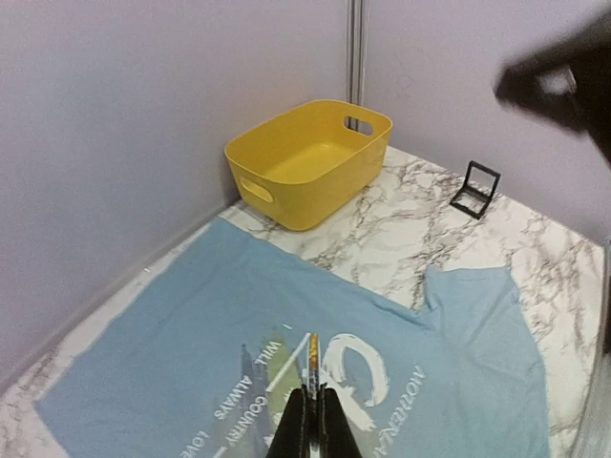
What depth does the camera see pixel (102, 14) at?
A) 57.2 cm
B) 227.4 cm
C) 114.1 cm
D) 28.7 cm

D) 28.7 cm

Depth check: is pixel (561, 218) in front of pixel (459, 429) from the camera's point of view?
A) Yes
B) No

B) No

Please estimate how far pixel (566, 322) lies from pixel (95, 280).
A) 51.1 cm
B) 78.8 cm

B) 78.8 cm

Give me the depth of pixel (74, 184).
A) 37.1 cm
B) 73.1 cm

A) 37.1 cm

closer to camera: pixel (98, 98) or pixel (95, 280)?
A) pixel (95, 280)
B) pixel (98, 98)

B) pixel (98, 98)

